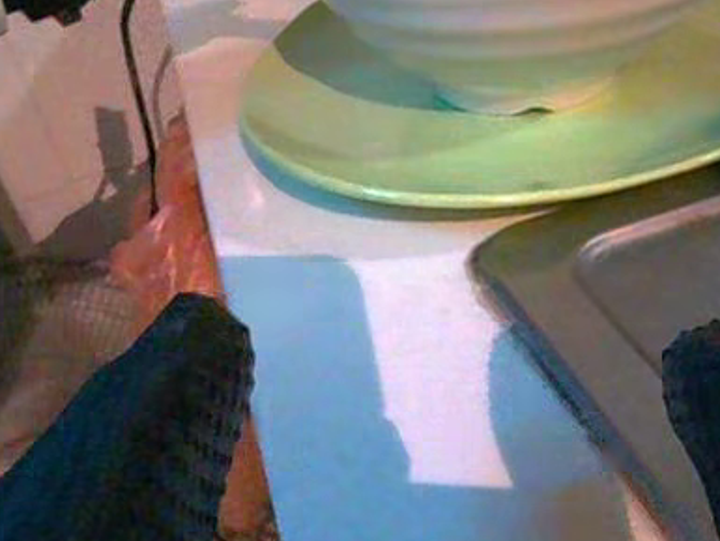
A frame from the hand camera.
Along the camera's viewing axis, the spot at pixel (315, 362) is 7.3 inches out.
Between the spot at pixel (201, 73) and the spot at pixel (331, 281), the object deeper in the scene is the spot at pixel (201, 73).
The vector from the spot at pixel (118, 483) to the spot at pixel (315, 362) has a length of 4.7 inches.
